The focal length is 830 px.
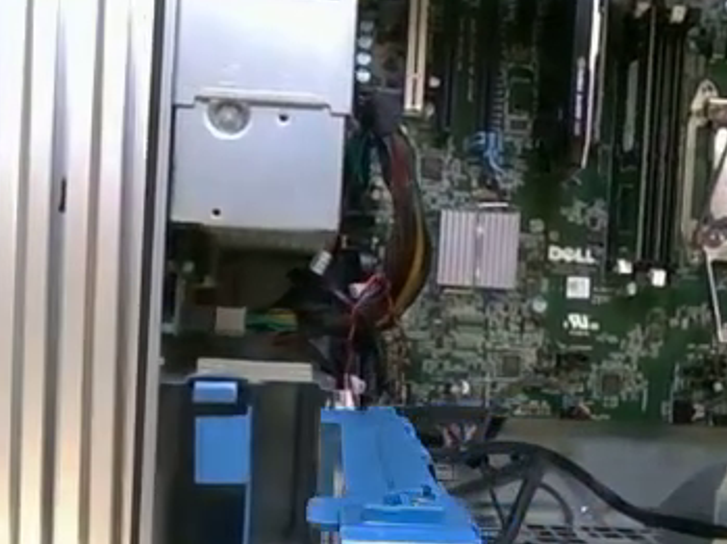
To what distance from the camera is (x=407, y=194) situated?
398mm

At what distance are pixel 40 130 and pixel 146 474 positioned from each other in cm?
26.1

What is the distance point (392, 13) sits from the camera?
1.543 ft

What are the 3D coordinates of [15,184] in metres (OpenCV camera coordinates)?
(-0.202, -0.051, 0.475)

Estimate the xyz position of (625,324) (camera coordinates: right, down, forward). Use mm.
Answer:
(150, 31, 482)

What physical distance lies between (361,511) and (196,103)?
0.222 m

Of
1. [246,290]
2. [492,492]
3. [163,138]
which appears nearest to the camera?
[163,138]

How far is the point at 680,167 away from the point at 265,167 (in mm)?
279

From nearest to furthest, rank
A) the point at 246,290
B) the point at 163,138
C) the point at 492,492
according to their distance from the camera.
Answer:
the point at 163,138 → the point at 246,290 → the point at 492,492

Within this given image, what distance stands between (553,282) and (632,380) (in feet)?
0.242

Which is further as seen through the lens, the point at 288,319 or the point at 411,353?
the point at 411,353

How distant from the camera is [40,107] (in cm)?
47.8

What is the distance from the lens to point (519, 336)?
0.476 meters

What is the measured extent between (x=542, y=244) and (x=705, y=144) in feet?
0.363

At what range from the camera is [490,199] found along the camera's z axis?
0.476 meters

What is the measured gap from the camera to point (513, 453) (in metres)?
0.484

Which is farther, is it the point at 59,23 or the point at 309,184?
the point at 59,23

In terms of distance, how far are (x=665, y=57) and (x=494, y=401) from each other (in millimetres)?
218

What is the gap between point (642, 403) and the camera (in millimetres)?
482

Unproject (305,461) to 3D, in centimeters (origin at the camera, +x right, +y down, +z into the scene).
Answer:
(-2.5, 8.2, 35.0)

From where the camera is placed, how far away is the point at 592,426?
1.597 feet

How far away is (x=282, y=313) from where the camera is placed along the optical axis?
0.398m
